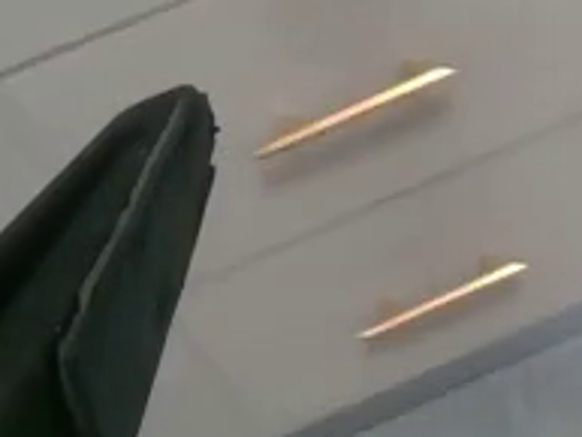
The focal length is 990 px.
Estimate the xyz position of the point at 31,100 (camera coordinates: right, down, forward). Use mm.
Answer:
(-167, -80, 708)

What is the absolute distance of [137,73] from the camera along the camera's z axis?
708 millimetres

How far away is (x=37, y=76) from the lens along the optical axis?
69.7 cm

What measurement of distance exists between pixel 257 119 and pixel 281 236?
0.404ft

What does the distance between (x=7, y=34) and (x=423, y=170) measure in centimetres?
33.2

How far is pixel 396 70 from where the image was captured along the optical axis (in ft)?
2.454

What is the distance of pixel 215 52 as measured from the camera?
0.709 m

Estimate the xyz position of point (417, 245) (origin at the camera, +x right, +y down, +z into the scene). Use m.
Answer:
(0.114, 0.024, 0.880)

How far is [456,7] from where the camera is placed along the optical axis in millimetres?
720

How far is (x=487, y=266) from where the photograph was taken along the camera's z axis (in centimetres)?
91.9

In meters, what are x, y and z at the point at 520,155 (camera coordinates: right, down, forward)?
(0.197, -0.054, 0.834)

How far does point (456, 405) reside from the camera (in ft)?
3.198

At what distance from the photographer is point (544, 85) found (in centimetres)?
78.8

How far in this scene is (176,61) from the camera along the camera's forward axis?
2.324 ft

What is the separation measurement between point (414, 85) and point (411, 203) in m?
0.131

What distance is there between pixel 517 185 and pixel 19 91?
0.407 meters
